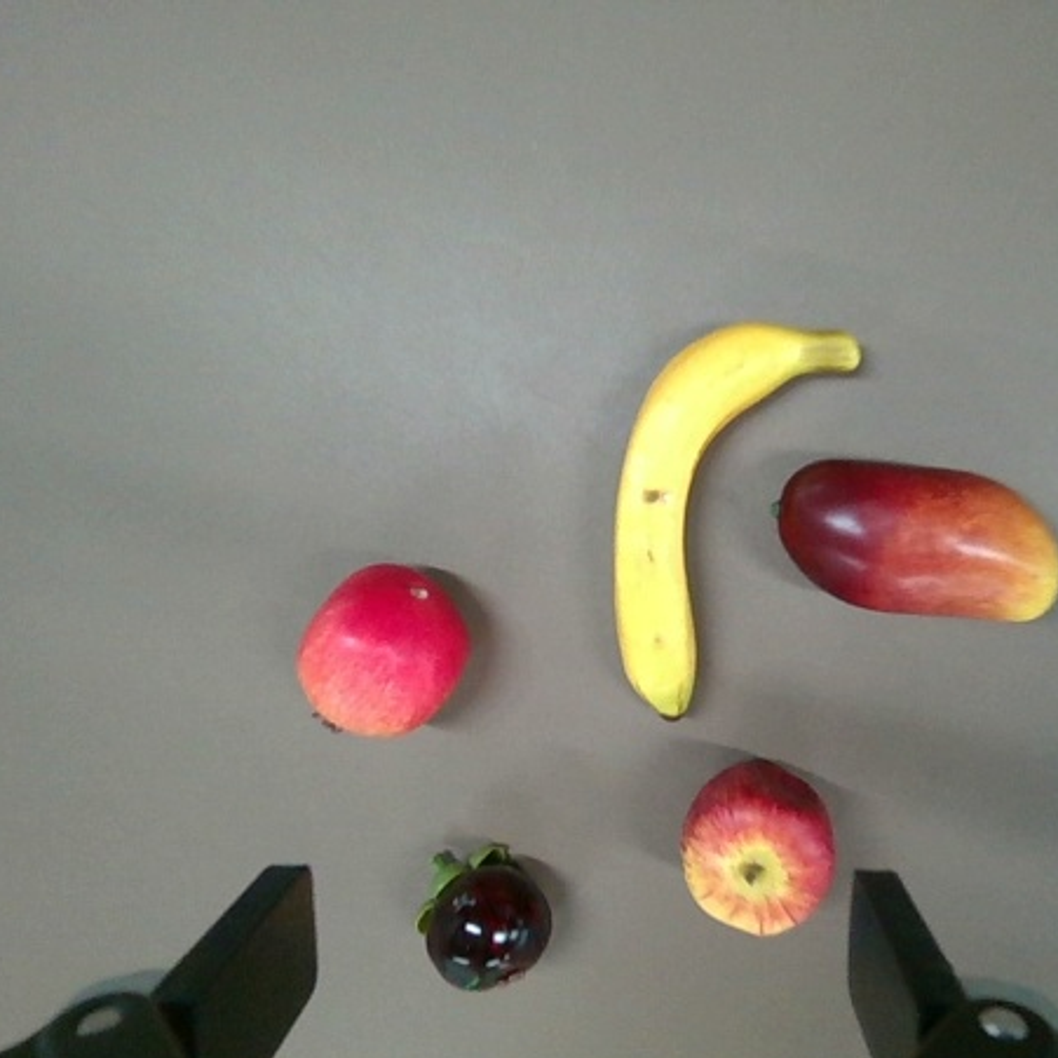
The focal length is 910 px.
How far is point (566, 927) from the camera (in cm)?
47.7
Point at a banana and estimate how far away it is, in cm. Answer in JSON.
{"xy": [667, 505], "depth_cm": 40.5}
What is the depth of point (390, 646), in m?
0.41
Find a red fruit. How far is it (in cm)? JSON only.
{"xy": [385, 648], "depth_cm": 40.5}
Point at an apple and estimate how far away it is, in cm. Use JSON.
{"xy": [758, 845], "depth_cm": 38.9}
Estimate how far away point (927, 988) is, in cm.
11.6
